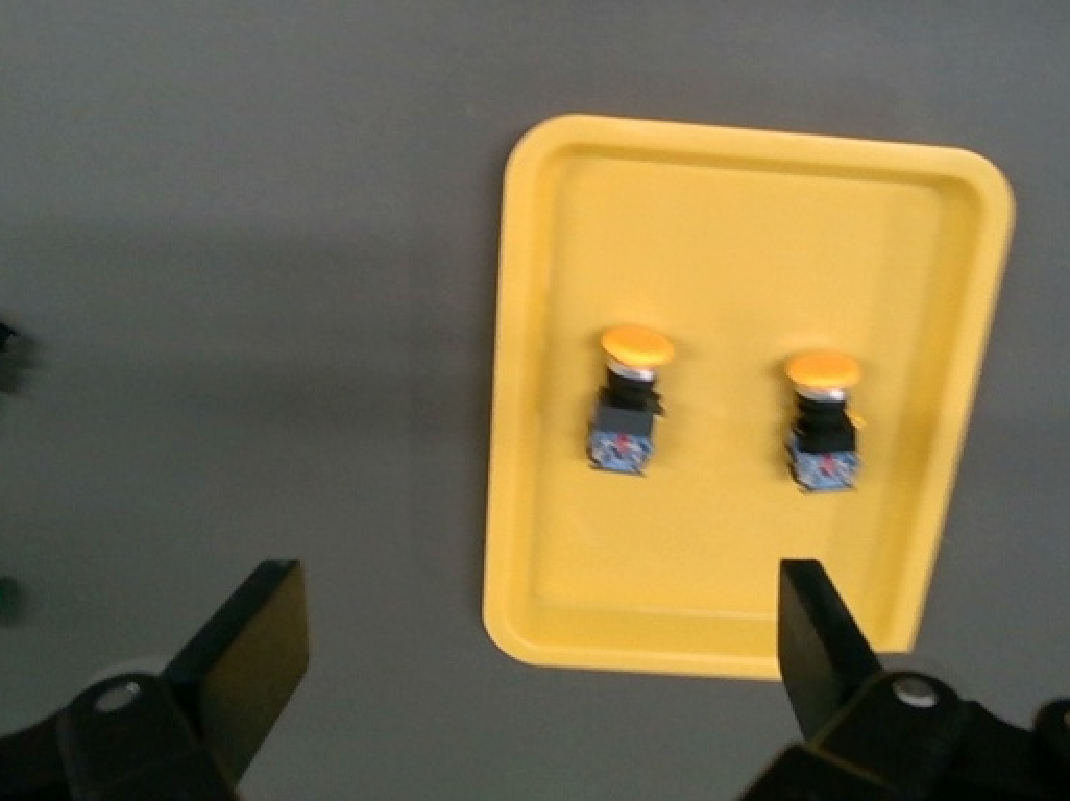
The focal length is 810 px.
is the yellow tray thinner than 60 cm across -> yep
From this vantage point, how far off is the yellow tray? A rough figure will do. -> approx. 46 cm
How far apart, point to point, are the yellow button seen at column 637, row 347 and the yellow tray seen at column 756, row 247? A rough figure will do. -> approx. 9 cm
